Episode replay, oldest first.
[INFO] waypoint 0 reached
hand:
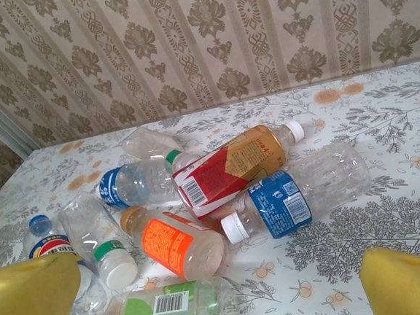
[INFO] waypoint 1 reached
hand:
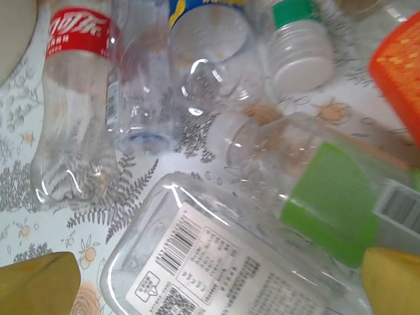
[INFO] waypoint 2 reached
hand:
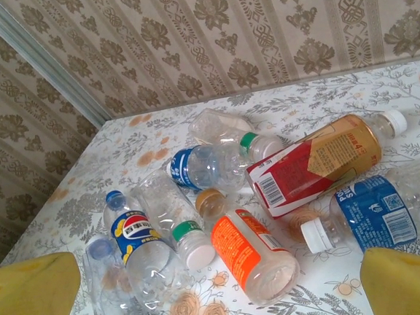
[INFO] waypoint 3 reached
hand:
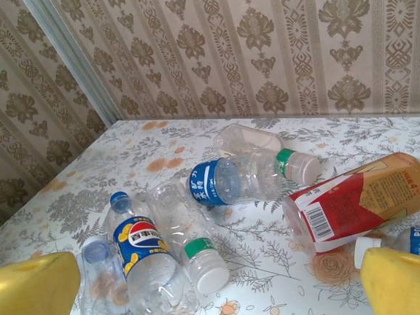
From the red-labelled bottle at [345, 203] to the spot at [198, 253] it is 16 cm.
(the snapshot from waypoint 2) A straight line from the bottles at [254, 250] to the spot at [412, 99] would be 29 cm long.
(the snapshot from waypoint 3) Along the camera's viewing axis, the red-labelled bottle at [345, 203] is 27 cm out.
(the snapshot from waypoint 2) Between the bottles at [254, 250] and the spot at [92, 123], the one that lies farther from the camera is the spot at [92, 123].
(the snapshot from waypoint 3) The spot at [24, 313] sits 7 cm from the camera.
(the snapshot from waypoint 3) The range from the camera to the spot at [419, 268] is 7 cm.
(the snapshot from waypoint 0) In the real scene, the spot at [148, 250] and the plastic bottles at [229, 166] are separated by 13 cm, point to point.
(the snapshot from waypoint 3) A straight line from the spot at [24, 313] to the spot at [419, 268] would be 10 cm long.
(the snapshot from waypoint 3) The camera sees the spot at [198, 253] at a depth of 31 cm.
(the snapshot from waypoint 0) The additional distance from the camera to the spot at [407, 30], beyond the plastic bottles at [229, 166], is 9 cm.
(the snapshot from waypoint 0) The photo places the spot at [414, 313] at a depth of 7 cm.
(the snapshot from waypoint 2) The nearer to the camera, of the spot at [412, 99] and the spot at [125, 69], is the spot at [412, 99].
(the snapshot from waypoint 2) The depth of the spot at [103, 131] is 79 cm.
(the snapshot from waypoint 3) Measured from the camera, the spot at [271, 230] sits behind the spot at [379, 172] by 7 cm.
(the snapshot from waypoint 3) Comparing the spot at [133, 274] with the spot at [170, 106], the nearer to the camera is the spot at [133, 274].
